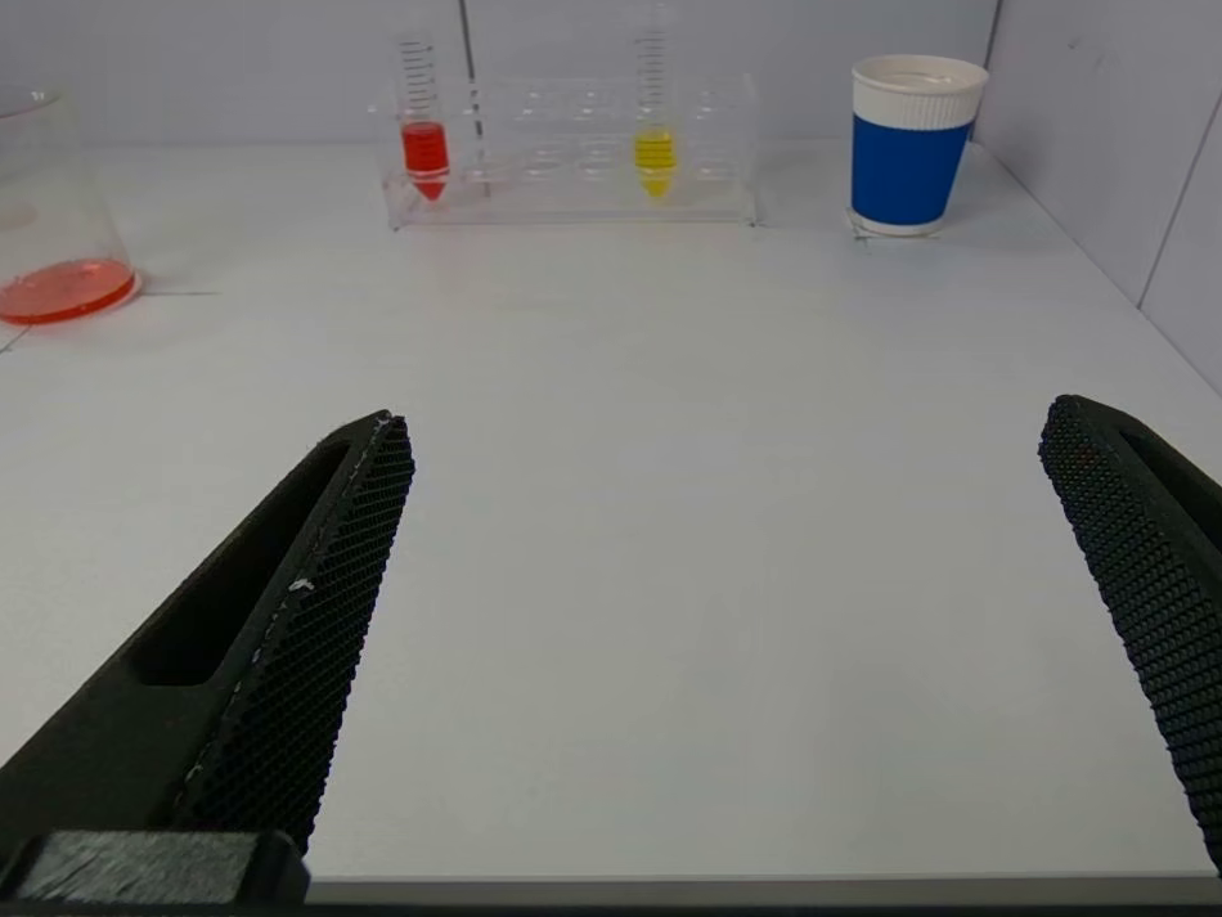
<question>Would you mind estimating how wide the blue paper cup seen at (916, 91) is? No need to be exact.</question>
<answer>I'd put it at 6 cm.</answer>
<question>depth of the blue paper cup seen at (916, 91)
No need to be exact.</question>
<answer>Looks like 45 cm.</answer>
